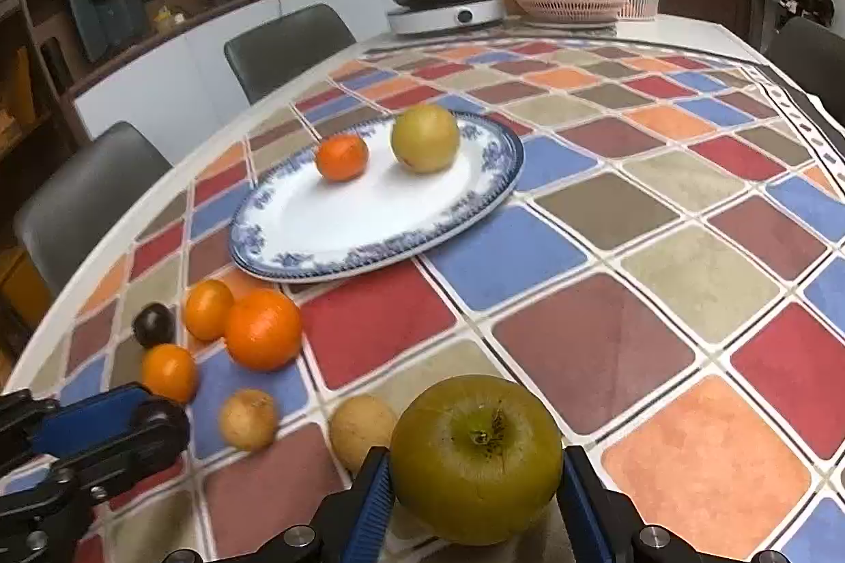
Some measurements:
Measured across, the big green fruit at (475, 450) comes to 5 cm.
